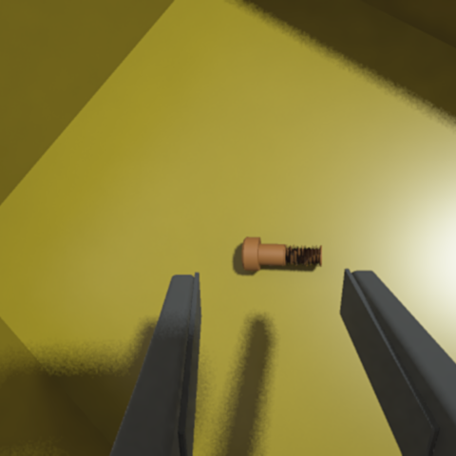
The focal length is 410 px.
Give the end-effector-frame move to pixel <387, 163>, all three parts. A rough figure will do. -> right 5 centimetres, then up 1 centimetre, then forward 7 centimetres
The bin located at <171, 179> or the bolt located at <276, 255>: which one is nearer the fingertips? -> the bolt
